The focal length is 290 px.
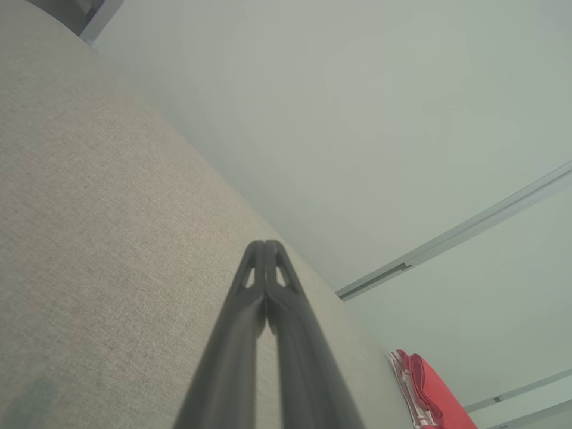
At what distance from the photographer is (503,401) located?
4.084 feet

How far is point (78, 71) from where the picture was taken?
0.311m

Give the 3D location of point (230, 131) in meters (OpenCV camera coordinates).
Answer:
(-0.148, -0.219, 0.773)

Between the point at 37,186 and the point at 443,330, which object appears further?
the point at 443,330

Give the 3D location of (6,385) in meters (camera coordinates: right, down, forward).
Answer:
(-0.130, 0.079, 0.118)

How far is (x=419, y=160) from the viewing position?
2.697 feet

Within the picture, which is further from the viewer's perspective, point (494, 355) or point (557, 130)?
point (494, 355)

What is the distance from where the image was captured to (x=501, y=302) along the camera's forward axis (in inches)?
41.28

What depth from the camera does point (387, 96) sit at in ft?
2.446

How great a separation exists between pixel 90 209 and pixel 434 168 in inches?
33.35

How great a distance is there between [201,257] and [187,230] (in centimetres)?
3.2

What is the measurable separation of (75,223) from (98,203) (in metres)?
0.030

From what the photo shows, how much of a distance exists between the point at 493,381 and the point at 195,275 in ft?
4.921

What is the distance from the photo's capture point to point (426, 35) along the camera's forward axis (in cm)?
67.0

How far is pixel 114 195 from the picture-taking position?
0.774ft

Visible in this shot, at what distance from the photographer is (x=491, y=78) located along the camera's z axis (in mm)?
699

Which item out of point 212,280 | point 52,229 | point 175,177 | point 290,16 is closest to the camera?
point 52,229
